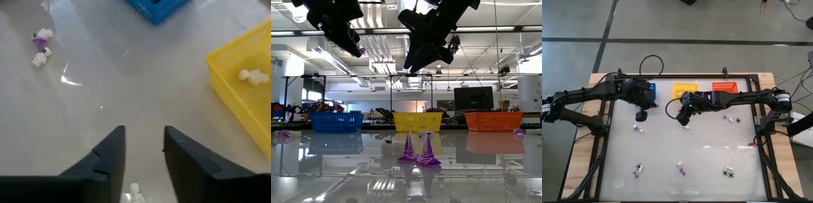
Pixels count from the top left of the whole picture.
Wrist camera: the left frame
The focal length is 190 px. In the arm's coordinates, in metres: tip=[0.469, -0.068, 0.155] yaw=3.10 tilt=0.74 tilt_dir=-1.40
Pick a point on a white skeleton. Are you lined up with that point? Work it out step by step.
White skeleton: at (134, 194)
Where the gripper would land, going straight down: (161, 159)
Error right in the picture ≈ -0.034 m
Error up in the picture ≈ -0.042 m
Picture right, in the arm's axes = (cos(yaw), sin(yaw)) = (cos(3.10), sin(3.10)) = (-0.999, 0.042)
Picture up, in the arm's axes = (-sin(yaw), cos(yaw)) = (-0.042, -0.999)
Move = error right * picture right + error up * picture up = -0.034 * (-0.999, 0.042) + (-0.042) * (-0.042, -0.999) = (0.036, 0.041) m
Target = tip + move = (0.469, -0.068) + (0.036, 0.041) = (0.505, -0.027) m
Length of the move = sqrt(0.036^2 + 0.041^2) = 0.055 m
Lined up (within 0.02 m)? 0.055 >= 0.02, so no
